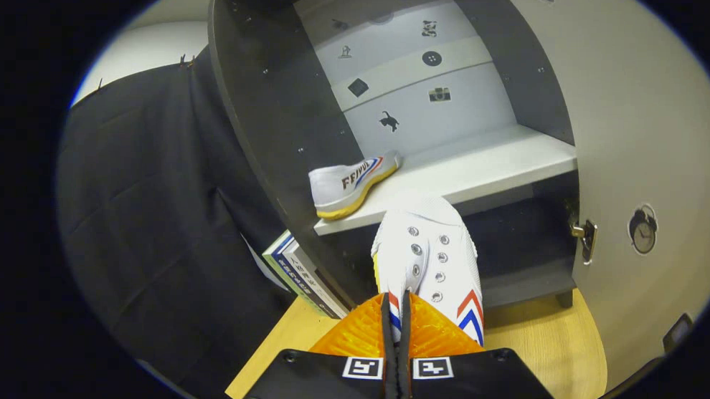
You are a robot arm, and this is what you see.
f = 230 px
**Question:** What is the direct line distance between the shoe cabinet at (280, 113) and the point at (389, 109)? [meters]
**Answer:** 0.23 m or so.

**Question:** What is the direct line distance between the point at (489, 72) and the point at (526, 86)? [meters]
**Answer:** 0.14 m or so.

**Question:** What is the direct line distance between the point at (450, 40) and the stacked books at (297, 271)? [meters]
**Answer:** 0.58 m or so.

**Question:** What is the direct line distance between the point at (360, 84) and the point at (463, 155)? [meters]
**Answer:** 0.28 m or so.

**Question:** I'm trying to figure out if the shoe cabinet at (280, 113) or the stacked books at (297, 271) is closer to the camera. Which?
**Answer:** It's the shoe cabinet.

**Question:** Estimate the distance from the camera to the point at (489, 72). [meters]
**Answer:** 0.33 m or so.

